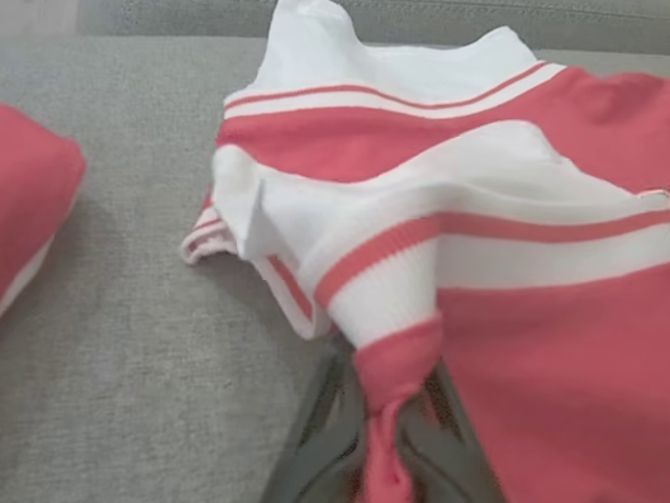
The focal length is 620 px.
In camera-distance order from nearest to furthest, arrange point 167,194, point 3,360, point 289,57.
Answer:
point 3,360, point 167,194, point 289,57

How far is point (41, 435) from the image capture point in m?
0.142

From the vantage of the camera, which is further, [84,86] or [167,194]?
[84,86]

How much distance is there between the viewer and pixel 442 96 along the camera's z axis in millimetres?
266

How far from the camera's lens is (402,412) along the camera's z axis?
0.083 m

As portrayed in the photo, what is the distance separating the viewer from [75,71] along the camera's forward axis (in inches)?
10.95

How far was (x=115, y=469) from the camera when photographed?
13.7 cm

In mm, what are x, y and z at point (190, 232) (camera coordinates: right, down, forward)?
(-44, -6, 193)

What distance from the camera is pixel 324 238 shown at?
9.6cm

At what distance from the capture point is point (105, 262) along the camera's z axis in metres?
0.182

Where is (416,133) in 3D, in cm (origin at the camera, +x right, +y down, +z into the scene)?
(3.0, -4.4, 23.2)

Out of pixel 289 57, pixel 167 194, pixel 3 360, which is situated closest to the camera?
pixel 3 360

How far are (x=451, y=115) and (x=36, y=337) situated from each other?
0.558ft

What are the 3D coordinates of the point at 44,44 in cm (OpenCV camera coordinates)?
(-13.4, -9.5, 30.1)

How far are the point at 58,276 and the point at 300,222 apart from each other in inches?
4.20

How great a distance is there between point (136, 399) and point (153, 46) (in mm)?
209

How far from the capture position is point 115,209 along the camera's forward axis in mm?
201

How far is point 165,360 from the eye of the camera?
159mm

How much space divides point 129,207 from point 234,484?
10.2 centimetres

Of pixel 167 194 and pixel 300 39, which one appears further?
pixel 300 39

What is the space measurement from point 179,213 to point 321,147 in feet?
0.183

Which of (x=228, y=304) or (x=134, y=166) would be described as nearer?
(x=228, y=304)

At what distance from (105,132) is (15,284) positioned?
9.4cm
